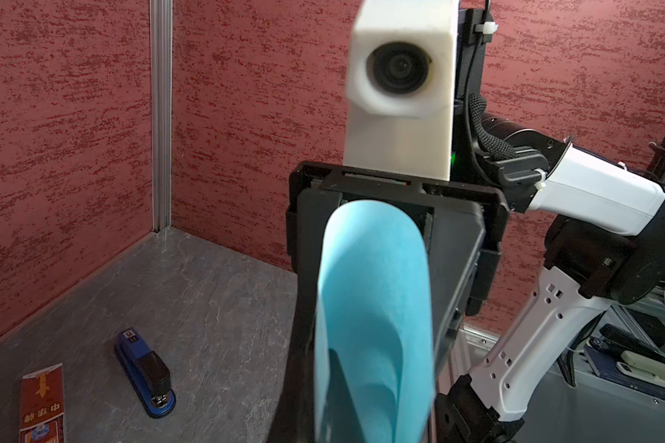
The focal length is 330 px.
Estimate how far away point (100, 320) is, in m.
0.624
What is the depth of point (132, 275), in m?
0.740
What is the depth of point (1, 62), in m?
0.483
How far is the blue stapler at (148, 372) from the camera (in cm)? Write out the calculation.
Actual span ≈ 15.0 cm
Edges: (125, 329), (169, 412)
Span in pixels = √((169 − 125)² + (412 − 329)²) = 94 px
Depth = focal length × actual span / span in pixels = 330 × 15.0 / 94 = 52.7 cm
